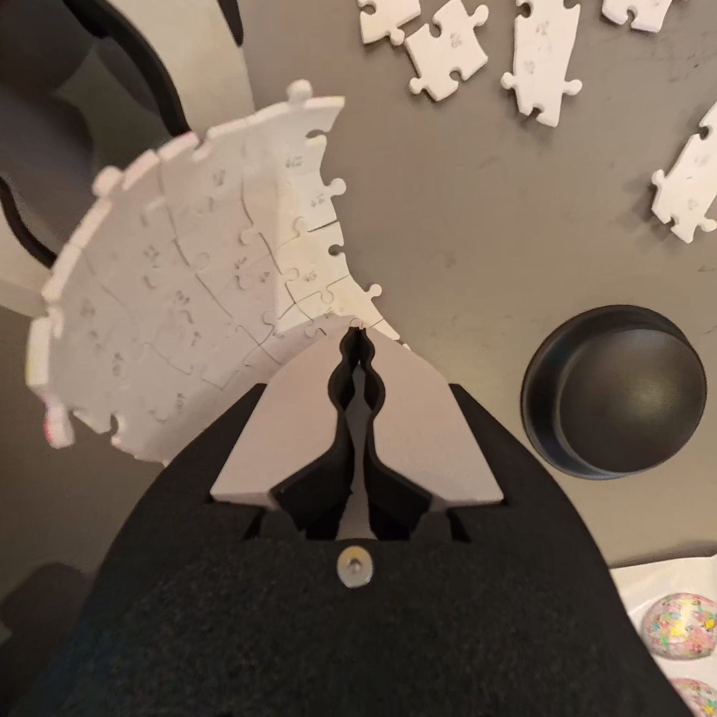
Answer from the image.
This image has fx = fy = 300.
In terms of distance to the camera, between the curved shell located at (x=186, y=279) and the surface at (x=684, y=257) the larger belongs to the surface at (x=684, y=257).
